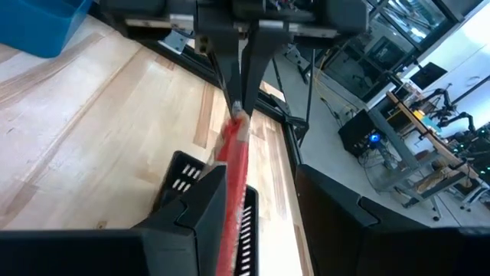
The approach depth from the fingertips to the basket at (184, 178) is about 16.1 centimeters.
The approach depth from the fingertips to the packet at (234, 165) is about 5.4 centimeters.
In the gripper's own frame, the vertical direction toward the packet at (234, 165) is down.
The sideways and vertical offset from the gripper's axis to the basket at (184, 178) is 8.1 centimeters to the left and 9.2 centimeters down.
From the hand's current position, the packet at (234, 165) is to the left.
